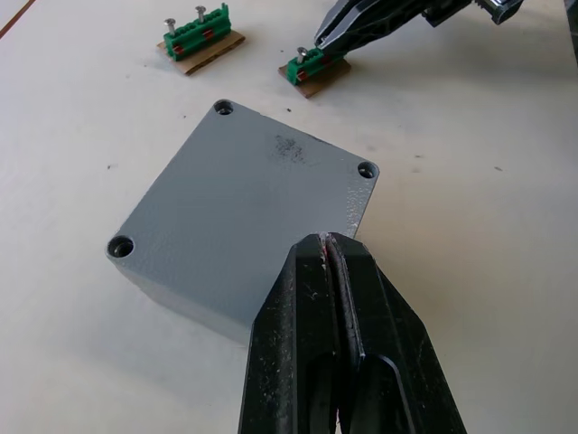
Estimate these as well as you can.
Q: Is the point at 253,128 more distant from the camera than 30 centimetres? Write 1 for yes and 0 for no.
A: 0
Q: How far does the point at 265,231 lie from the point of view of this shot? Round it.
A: 12 centimetres
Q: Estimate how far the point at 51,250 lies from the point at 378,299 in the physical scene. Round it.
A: 15 centimetres
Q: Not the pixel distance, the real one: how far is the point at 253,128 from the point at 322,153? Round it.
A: 3 centimetres
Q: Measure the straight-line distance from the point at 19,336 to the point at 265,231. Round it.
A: 11 centimetres
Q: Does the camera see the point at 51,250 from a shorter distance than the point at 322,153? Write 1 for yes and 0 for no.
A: 0
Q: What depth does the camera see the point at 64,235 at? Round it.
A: 16 centimetres
